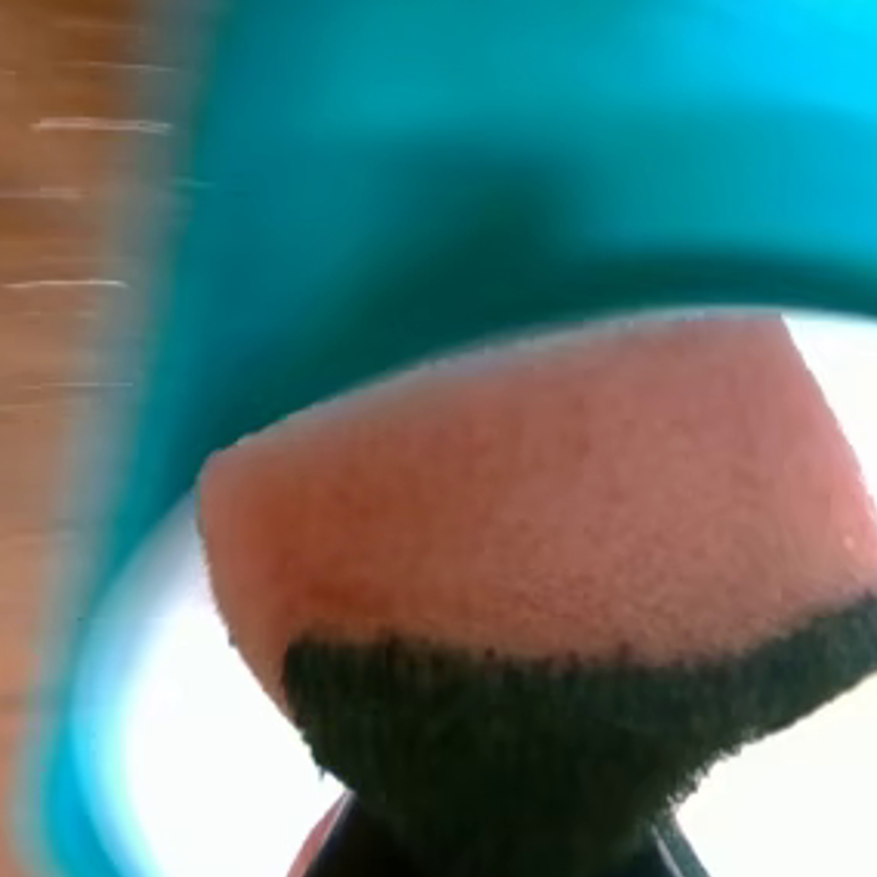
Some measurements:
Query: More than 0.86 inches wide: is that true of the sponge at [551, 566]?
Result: yes
